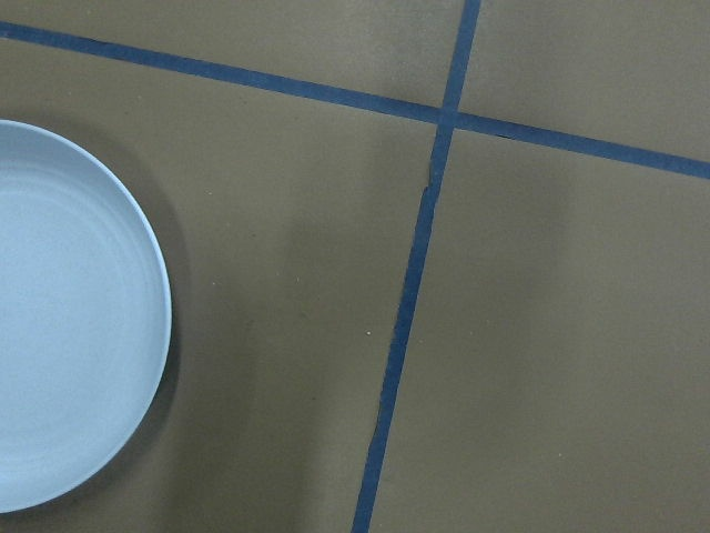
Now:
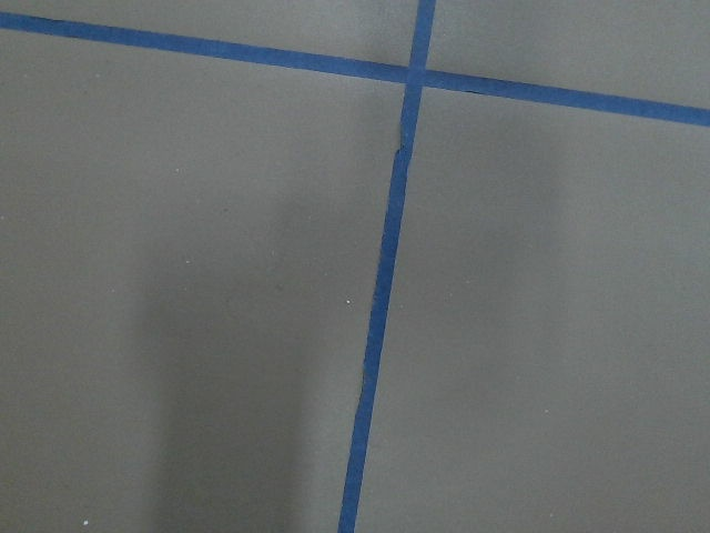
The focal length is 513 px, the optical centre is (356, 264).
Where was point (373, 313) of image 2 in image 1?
[392, 346]
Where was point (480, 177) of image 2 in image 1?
[506, 218]
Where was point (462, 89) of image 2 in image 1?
[491, 133]
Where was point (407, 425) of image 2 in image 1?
[420, 460]
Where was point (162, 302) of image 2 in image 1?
[185, 322]
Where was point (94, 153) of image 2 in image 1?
[130, 172]
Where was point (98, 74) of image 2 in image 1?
[140, 97]
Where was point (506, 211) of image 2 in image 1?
[529, 253]
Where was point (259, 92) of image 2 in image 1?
[294, 124]
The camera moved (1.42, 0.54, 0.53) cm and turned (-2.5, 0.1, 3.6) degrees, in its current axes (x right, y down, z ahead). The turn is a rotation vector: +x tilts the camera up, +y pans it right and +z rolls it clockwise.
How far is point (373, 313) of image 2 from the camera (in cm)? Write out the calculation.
In image 1: (392, 346)
Lens distortion: small
With the camera's turn undone = (392, 346) rotated by (2.5, -0.1, -3.6) degrees = (395, 321)
Parallax in x = 395 - 373 = 22 px
Pixels from centre = 395 - 356 = 39 px
Depth = (focal length × move right - pixels from centre × move ahead) / parallax = (513 × 1.42 - 39 × 0.53) / 22 = (728.46 - 20.67) / 22 = 707.79 / 22 = 32.2 cm
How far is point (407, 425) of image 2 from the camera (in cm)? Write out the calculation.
In image 1: (420, 460)
Lens distortion: small
With the camera's turn undone = (420, 460) rotated by (2.5, -0.1, -3.6) degrees = (429, 430)
Parallax in x = 429 - 407 = 22 px
Pixels from centre = 429 - 356 = 73 px
Depth = (focal length × move right - pixels from centre × move ahead) / parallax = (513 × 1.42 - 73 × 0.53) / 22 = (728.46 - 38.69) / 22 = 689.77 / 22 = 31.4 cm
